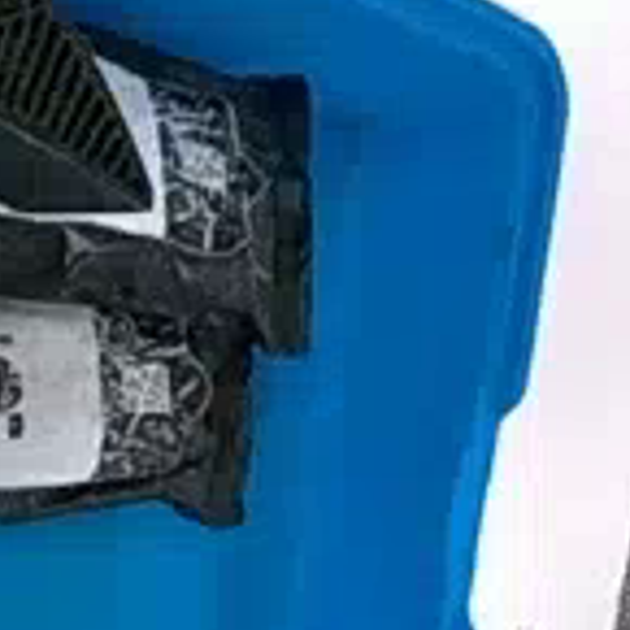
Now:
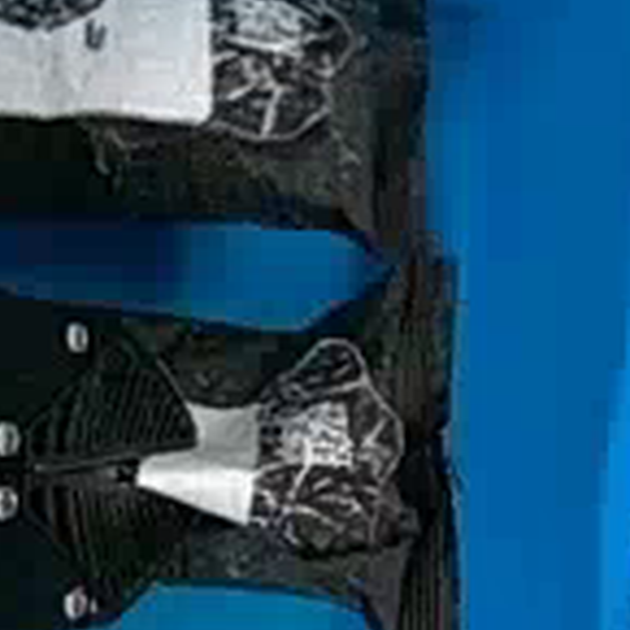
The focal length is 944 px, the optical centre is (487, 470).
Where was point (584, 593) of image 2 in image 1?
[429, 597]
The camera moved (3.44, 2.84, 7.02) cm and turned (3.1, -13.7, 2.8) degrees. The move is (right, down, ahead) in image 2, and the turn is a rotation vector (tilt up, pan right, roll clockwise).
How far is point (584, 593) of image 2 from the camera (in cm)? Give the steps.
Same point in image 1: (429, 597)
Lens distortion: small
Corrected for the turn = (429, 597) rotated by (-3.1, 13.7, -2.8) degrees = (665, 649)
Disparity in x = 665 - 584 = 81 px
Pixels from centre = 665 - 487 = 178 px
Depth = (focal length × move right - pixels from centre × move ahead) / disparity = (944 × 3.44 - 178 × 7.02) / 81 = (3247.36 - 1249.56) / 81 = 1997.8 / 81 = 24.7 cm
